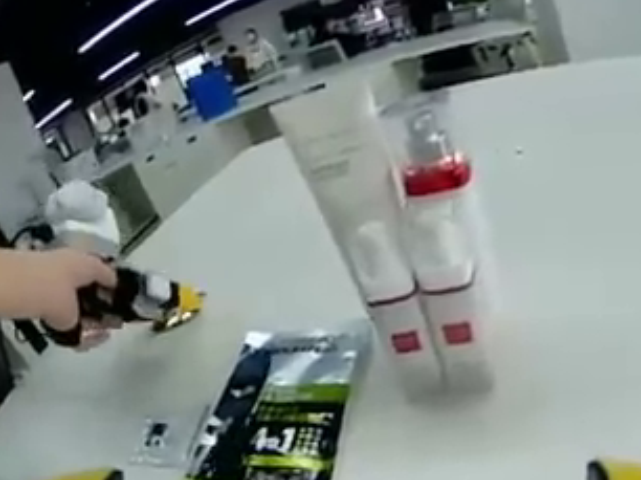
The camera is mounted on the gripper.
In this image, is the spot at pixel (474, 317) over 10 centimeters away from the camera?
yes

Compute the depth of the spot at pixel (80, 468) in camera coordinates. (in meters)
around 0.313 meters

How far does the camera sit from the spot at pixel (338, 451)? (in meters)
around 0.245 meters

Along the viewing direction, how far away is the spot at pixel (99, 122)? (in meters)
around 5.208 meters

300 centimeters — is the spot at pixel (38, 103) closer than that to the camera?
no

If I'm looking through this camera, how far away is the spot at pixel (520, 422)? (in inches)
around 8.3 inches

